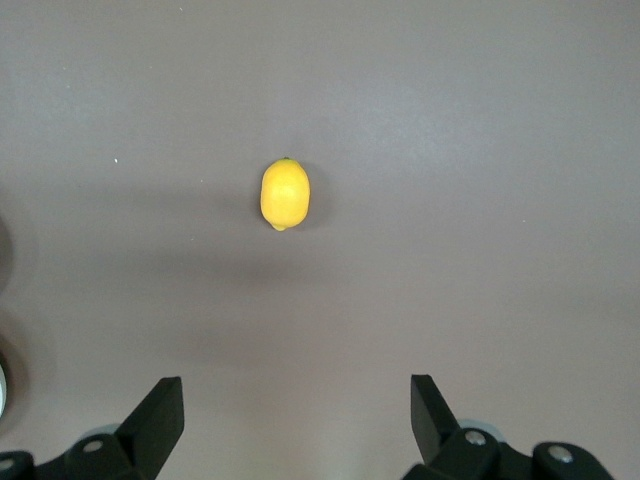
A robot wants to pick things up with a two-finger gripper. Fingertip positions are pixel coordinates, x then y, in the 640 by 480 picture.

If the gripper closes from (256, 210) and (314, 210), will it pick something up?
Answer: Yes

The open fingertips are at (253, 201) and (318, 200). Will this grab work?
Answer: Yes

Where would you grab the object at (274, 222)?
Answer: [[254, 194], [317, 196]]

